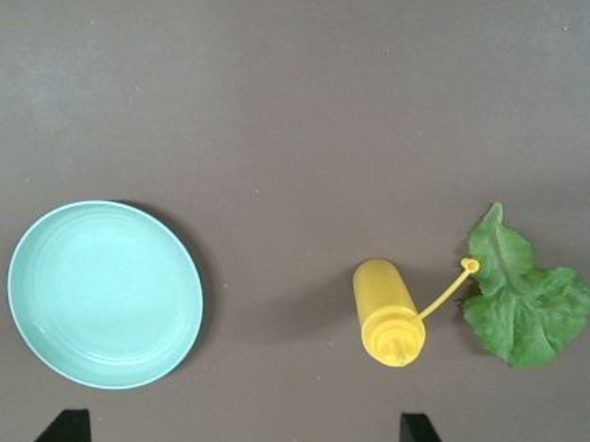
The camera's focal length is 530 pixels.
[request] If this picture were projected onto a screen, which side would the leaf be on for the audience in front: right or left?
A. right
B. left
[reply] A
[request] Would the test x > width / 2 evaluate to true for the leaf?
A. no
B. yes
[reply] B
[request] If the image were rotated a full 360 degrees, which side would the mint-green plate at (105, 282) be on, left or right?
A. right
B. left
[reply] B
